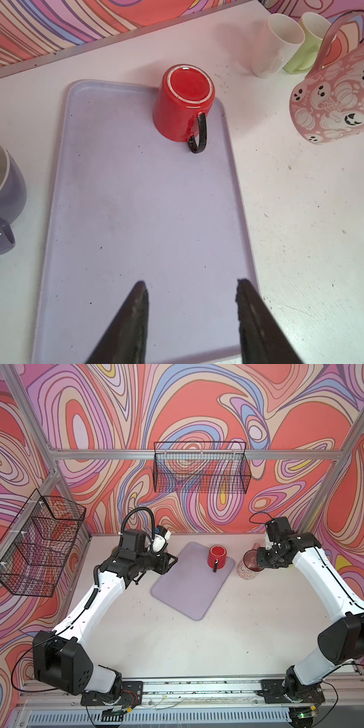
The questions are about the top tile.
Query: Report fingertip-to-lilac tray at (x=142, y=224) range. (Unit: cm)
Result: 26.8 centimetres.
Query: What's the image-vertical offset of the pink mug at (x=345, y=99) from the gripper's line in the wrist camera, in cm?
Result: Up by 1.4 centimetres.
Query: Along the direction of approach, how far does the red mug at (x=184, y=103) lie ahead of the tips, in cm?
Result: 28.7 centimetres.
